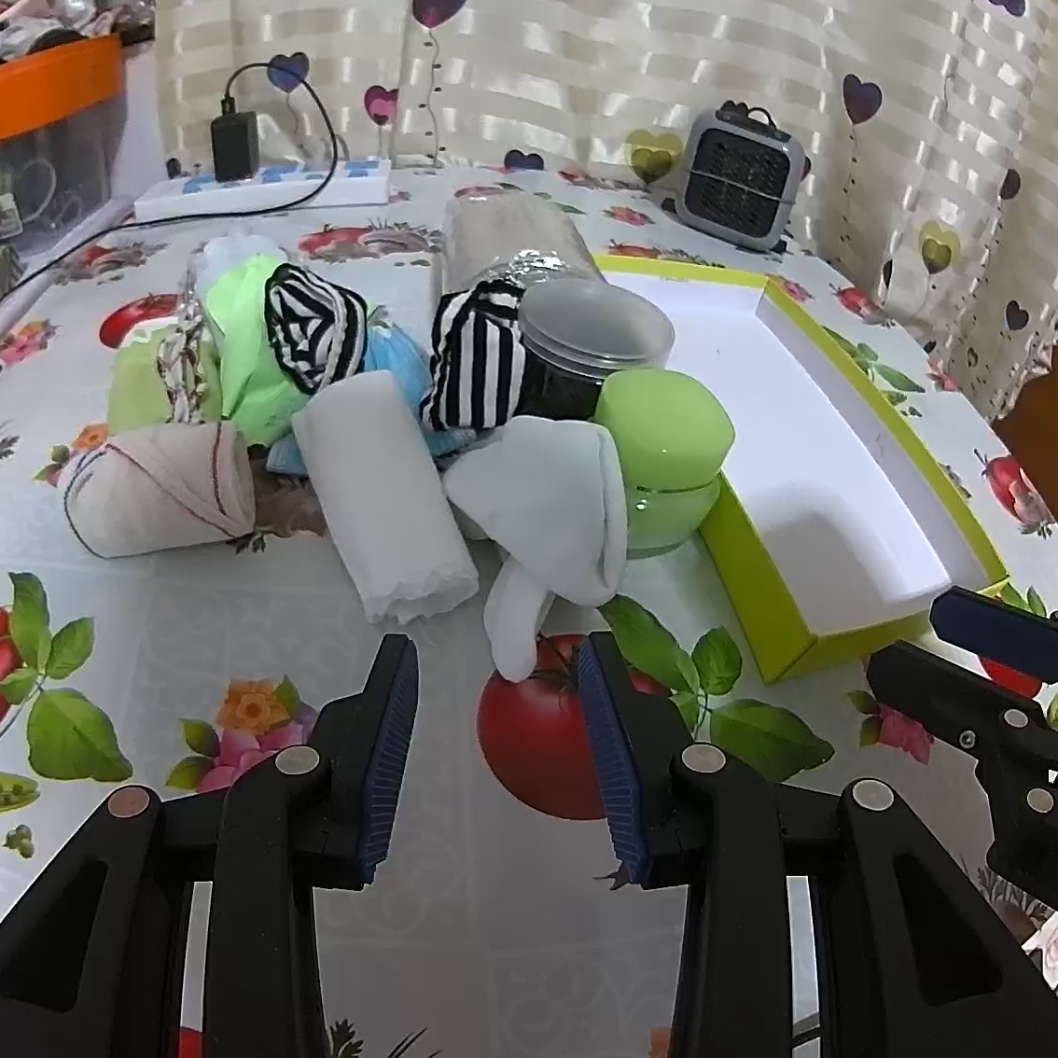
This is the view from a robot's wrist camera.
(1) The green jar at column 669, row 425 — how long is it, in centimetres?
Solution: 6.4cm
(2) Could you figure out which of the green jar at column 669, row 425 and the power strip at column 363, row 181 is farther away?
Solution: the power strip
